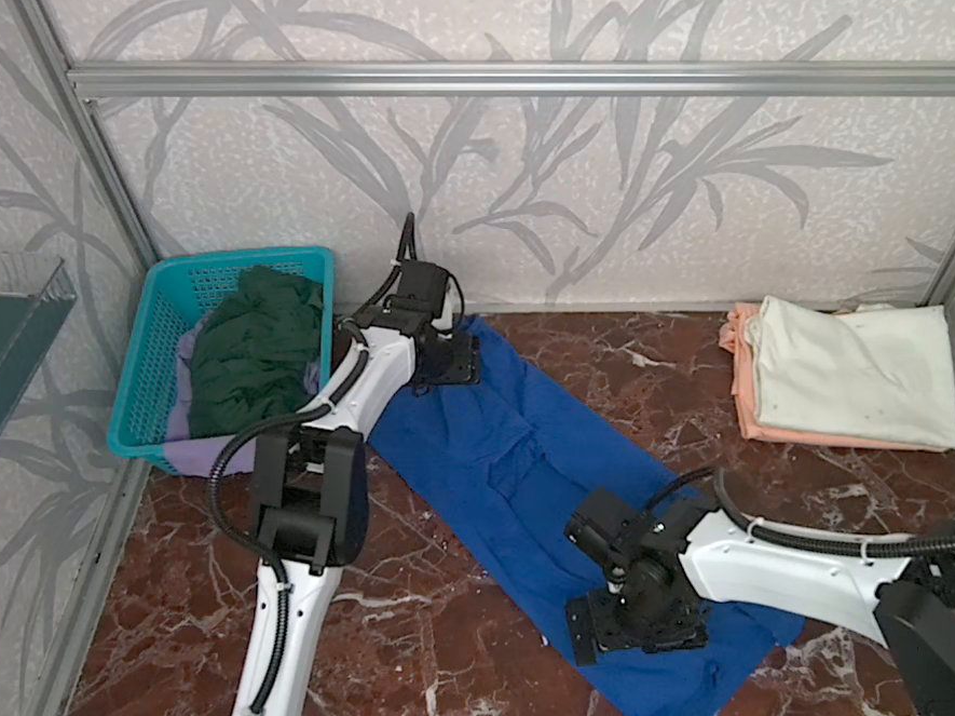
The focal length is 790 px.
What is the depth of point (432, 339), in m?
0.91
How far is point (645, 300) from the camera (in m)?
1.29
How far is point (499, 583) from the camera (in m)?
0.94
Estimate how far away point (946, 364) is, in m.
1.10
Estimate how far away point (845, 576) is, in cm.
52.9
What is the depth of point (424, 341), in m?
0.89
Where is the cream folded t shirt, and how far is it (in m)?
(876, 376), 1.099 m
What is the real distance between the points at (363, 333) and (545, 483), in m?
0.33
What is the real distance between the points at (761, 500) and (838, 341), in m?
0.28
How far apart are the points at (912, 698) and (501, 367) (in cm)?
73.9
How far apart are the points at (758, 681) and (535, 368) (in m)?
0.51
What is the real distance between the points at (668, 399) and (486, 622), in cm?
41.7
